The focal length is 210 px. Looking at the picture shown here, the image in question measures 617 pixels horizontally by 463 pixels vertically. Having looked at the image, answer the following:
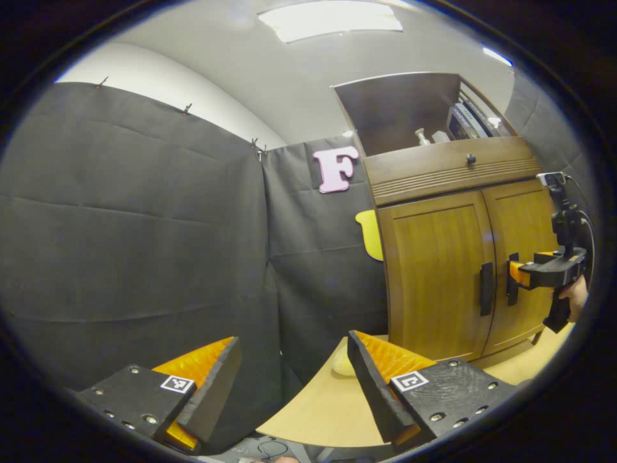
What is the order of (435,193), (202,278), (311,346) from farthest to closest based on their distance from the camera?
(311,346), (202,278), (435,193)

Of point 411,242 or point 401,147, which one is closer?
point 411,242

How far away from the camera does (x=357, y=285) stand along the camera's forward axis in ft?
3.431

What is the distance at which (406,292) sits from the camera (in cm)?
44.4

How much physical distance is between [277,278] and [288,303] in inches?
7.07

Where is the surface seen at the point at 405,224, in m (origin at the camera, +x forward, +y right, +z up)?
(0.466, 0.240, 0.019)

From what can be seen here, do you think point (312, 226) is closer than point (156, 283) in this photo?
No

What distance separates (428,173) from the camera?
464 mm

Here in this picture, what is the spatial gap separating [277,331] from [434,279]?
89.6 cm

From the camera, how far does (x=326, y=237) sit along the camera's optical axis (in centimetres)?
114.2

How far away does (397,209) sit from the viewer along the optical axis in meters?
0.479

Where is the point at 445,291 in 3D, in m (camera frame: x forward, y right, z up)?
(0.398, 0.335, -0.161)

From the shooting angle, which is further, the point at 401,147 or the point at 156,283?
the point at 401,147

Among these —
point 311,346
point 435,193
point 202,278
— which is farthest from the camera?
point 311,346

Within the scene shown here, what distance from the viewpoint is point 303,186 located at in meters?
1.262

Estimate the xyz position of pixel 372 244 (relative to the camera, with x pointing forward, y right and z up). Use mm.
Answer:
(1061, 343, -75)

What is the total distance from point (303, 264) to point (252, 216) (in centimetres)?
42.9

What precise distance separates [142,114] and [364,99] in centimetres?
102.4

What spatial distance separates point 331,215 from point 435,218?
2.495 feet

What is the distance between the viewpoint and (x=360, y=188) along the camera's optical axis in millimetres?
1164

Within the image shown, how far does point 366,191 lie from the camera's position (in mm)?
1153

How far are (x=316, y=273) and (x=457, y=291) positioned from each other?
0.800 m

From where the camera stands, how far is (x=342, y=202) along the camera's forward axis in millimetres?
1171
